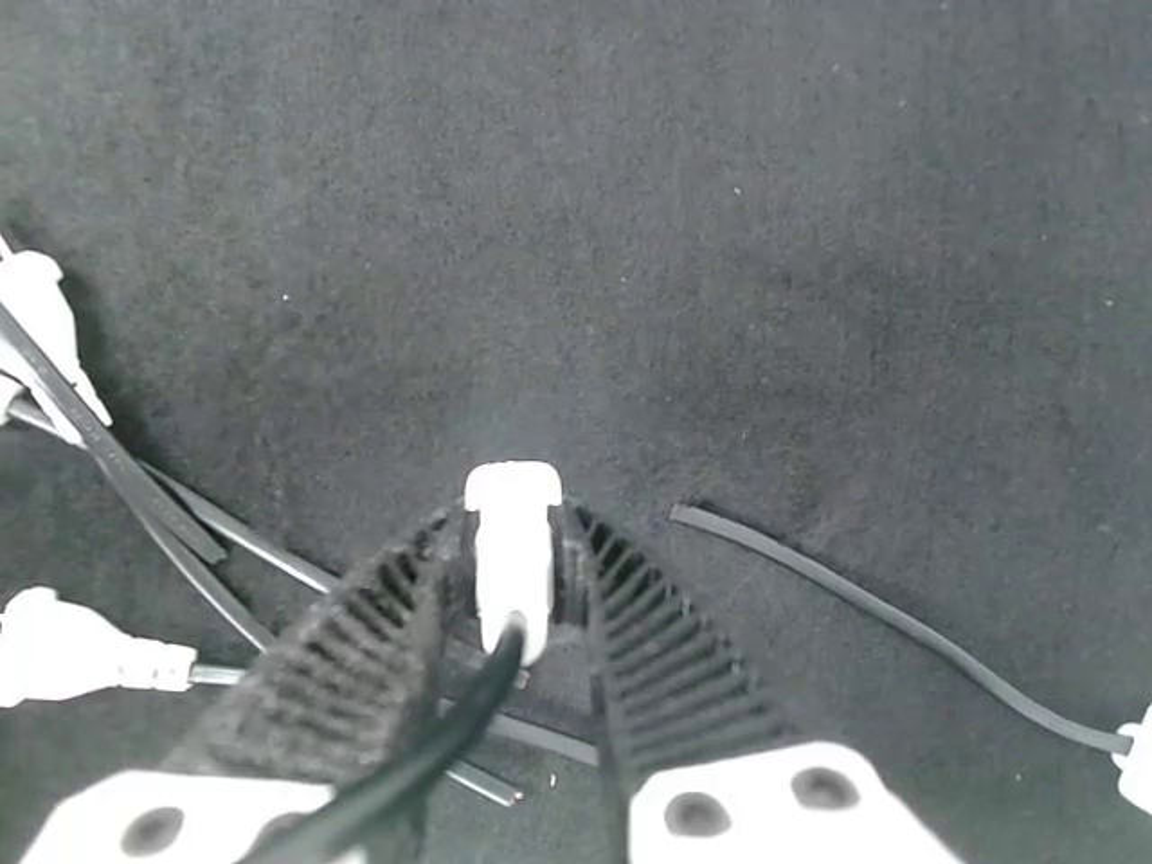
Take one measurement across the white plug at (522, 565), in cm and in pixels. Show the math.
Real size ≈ 1.1 cm
Edge pixels: (476, 565), (553, 565)
Size in pixels = 553 − 476 = 77 px
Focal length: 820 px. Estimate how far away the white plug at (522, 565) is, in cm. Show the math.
Distance from the camera = focal length × real size ÷ size in pixels = 820 × 1.1 ÷ 77 = 11.7 cm
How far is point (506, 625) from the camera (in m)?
0.115
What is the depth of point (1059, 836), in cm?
21.3
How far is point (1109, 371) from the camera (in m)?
0.201
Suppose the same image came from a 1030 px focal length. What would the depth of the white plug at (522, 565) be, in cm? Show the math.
Distance from the camera = focal length × real size ÷ size in pixels = 1030 × 1.1 ÷ 77 = 14.7 cm
